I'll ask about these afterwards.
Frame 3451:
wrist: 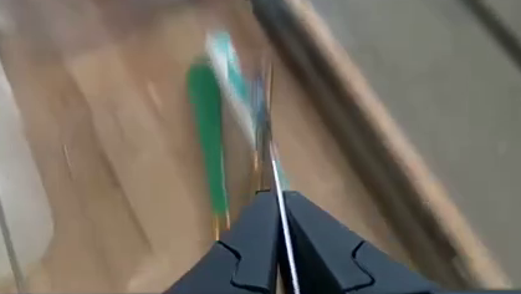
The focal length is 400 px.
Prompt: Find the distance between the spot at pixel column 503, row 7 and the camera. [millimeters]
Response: 1461

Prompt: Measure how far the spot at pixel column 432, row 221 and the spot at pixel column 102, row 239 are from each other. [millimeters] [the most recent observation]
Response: 184

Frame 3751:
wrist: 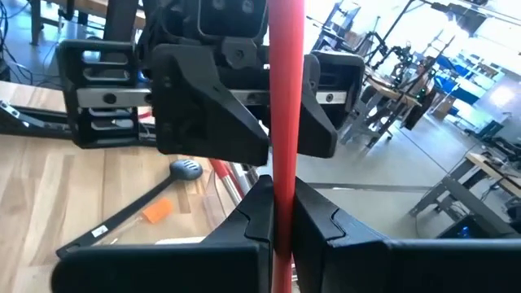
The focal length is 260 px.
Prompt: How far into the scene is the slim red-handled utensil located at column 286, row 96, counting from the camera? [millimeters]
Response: 71

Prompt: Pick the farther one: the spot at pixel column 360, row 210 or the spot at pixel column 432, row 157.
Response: spot at pixel column 432, row 157

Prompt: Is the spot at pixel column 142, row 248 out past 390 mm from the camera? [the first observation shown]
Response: nope

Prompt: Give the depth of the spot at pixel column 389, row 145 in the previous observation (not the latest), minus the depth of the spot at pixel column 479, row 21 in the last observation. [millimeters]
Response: -3974

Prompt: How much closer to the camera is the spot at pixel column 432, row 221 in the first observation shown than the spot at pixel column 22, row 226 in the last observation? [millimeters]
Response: 174

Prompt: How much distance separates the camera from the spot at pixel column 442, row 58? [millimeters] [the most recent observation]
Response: 4667

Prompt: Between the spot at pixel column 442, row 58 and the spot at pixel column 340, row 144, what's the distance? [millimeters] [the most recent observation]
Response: 2979

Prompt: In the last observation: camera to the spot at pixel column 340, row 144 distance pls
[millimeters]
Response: 3383

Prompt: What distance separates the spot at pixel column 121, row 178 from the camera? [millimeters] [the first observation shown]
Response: 236

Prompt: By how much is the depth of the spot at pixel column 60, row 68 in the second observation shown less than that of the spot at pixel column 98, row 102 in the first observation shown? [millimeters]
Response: 123

